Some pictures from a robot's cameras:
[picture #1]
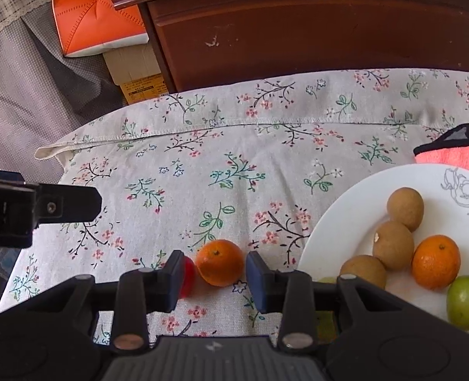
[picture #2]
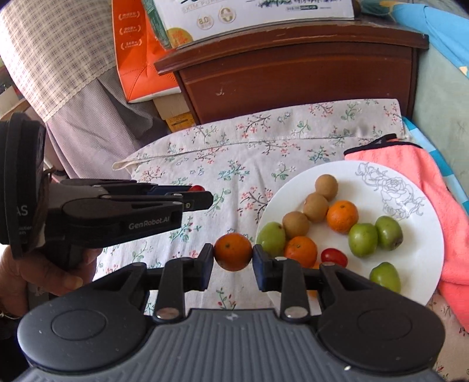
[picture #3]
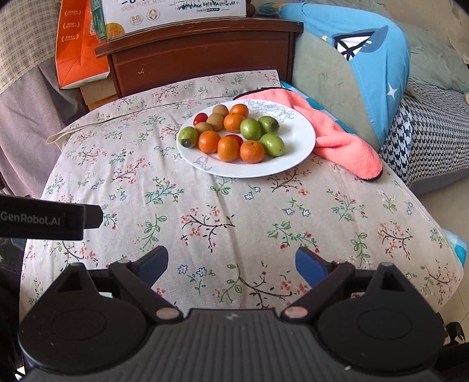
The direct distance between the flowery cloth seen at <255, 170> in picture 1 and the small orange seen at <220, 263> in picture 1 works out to 10.4cm.
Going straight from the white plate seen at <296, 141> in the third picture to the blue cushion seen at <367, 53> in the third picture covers 21.7cm.
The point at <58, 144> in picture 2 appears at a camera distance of 49.1cm.
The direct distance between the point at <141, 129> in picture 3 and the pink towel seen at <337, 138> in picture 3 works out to 33.2cm.
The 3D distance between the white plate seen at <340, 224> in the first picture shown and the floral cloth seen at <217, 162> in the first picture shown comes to 13.0cm.
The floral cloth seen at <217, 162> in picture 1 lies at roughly 26.6cm from the camera.
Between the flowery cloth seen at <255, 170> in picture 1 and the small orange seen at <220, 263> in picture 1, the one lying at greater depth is the flowery cloth.
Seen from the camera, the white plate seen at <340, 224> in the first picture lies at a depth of 18.1cm.
